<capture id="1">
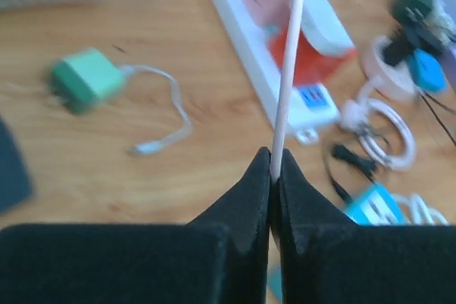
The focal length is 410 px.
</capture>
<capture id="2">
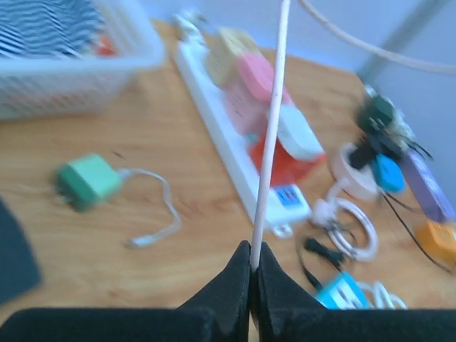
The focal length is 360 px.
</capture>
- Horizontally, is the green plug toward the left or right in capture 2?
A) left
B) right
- A
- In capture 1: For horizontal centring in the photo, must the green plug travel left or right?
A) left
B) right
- B
